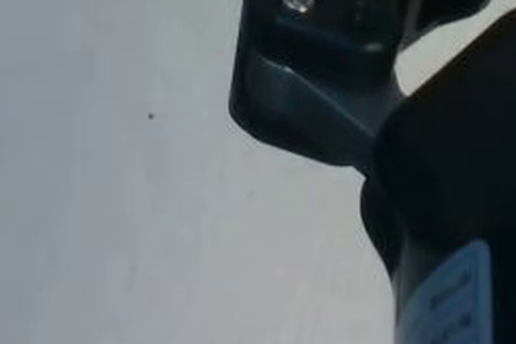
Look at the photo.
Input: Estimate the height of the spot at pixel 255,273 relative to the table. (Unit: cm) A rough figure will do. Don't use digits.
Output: zero centimetres
